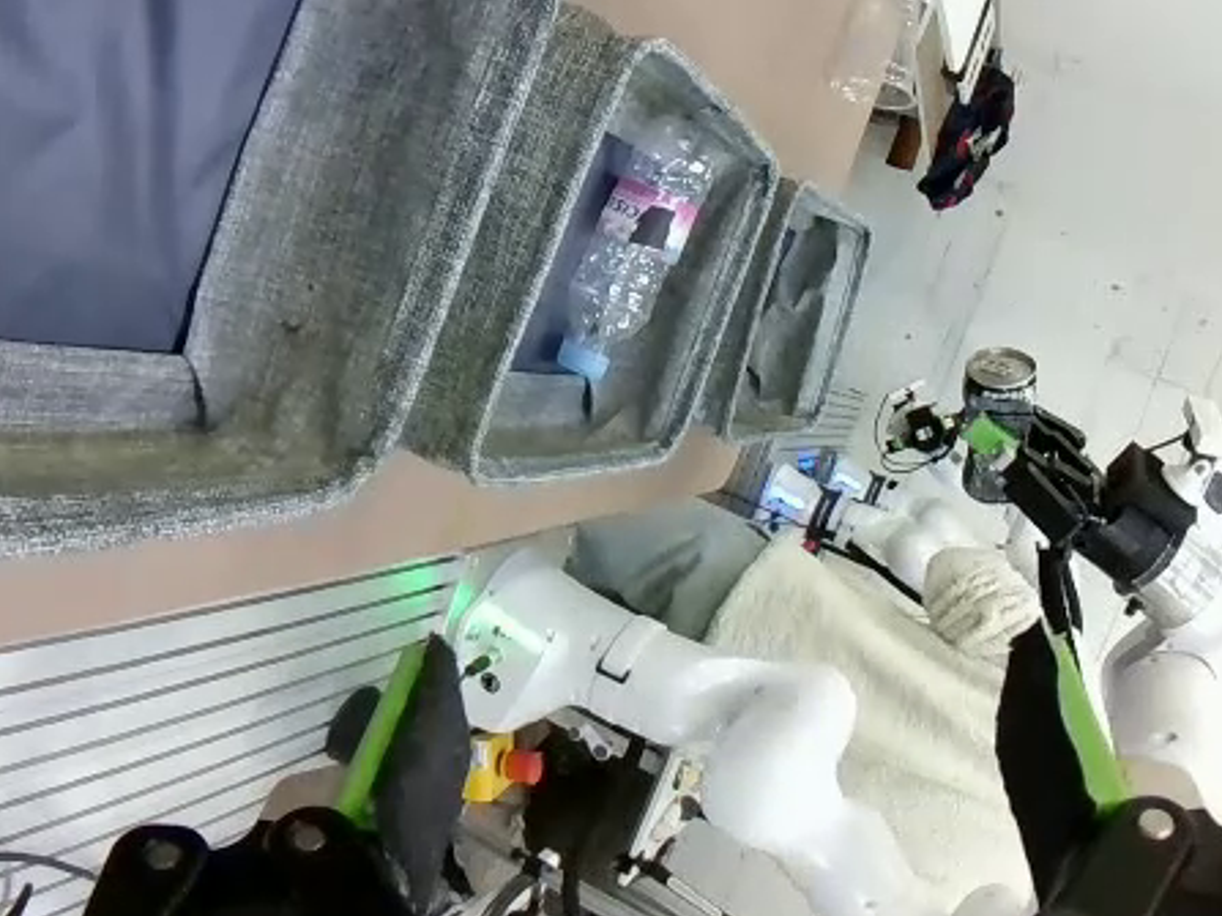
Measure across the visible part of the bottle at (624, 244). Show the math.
True span ~ 5.1 cm
Edge pixels: (596, 231), (670, 266)
Apparent span = sqrt((670 - 596)**2 + (266 - 231)**2) = 82 px
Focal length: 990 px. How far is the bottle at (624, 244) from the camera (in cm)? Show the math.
Depth = focal length * true span / apparent span = 990 * 5.1 / 82 = 61.6 cm
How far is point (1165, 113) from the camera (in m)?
3.357
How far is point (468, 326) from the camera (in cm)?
42.4
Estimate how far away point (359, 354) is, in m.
0.358
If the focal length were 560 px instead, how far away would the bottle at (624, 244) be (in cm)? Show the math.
Depth = focal length * true span / apparent span = 560 * 5.1 / 82 = 34.8 cm
